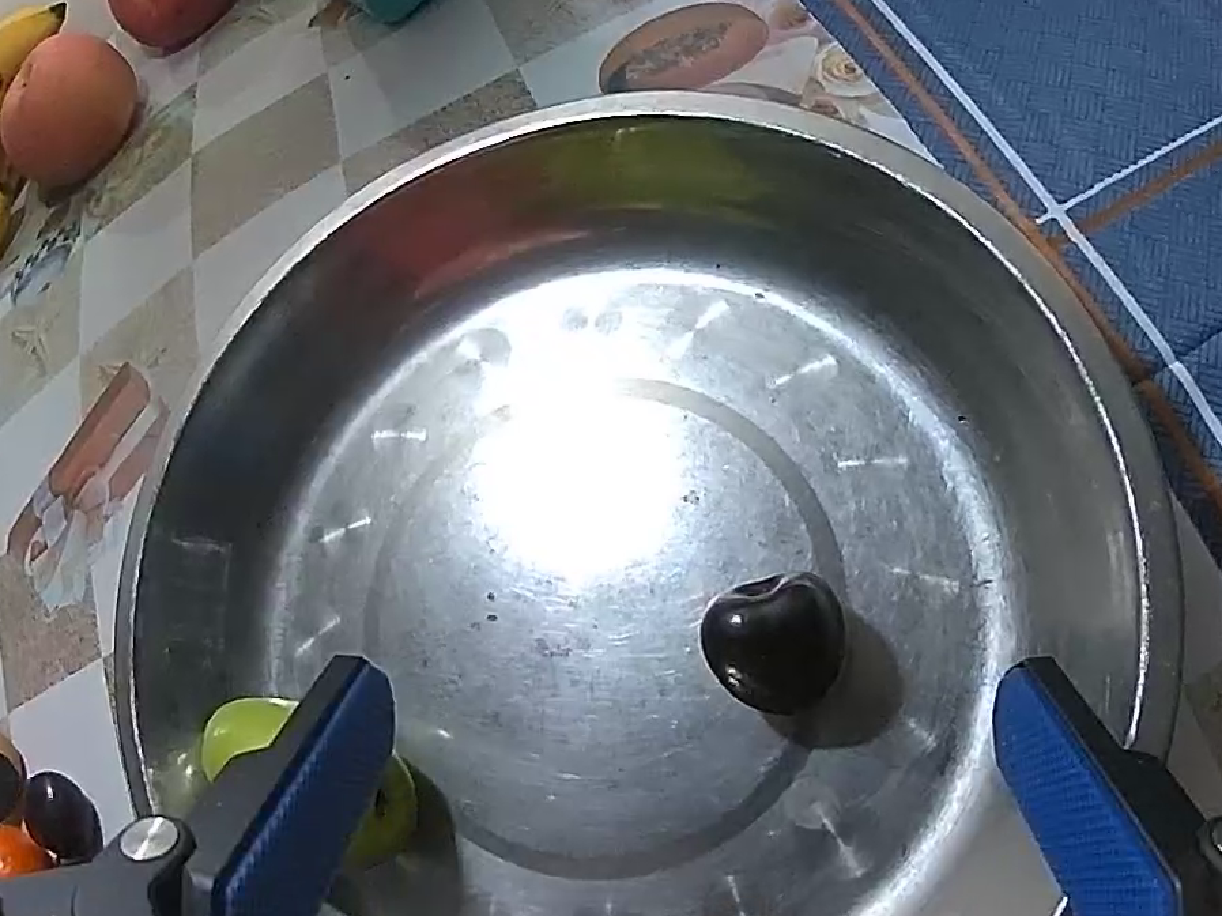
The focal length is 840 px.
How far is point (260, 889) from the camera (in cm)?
6.7
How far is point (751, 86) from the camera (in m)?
0.224
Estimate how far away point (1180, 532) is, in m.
0.154
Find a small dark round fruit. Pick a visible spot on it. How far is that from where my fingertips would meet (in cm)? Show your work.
Where the fingertips would meet: at (694, 670), depth ≈ 12.9 cm
Small dark round fruit: at (770, 637), depth ≈ 14.8 cm
Ahead = object depth - fingertip depth = 14.8 - 12.9 = 1.9 cm
Right of the fingertips ≈ 1.4 cm
Down from the fingertips ≈ -0.1 cm
Total distance = √(ahead² + right² + down²) = √(1.9² + 1.4² + (-0.1)²) = 2.4 cm
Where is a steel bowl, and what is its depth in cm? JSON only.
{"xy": [596, 368], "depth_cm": 20.2}
